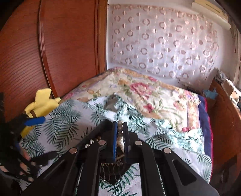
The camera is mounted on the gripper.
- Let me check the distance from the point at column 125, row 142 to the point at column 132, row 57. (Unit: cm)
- 205.9 cm.
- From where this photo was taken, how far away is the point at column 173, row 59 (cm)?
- 146.0 cm.
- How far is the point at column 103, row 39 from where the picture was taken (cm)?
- 171.7 cm.
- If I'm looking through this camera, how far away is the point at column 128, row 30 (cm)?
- 150.7 cm.
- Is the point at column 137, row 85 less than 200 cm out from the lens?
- Yes.
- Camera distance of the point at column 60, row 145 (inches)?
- 9.0 in.
